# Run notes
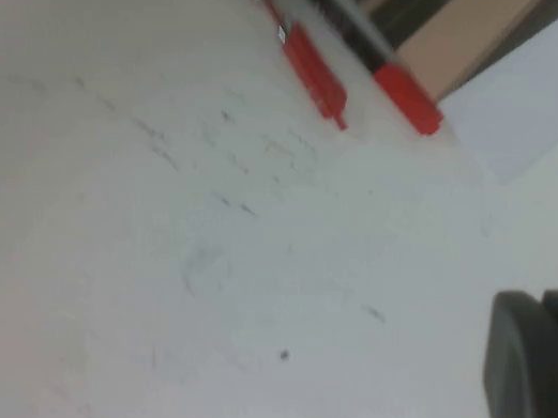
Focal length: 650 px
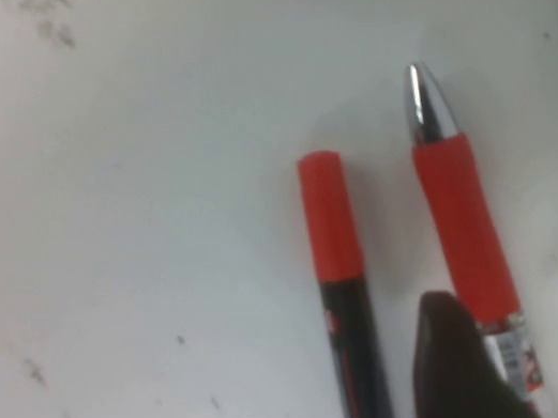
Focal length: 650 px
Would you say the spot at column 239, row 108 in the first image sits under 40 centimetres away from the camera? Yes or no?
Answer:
yes
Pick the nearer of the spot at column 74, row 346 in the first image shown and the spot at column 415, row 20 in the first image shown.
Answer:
the spot at column 74, row 346 in the first image shown
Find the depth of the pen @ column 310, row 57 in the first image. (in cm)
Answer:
31.6 centimetres
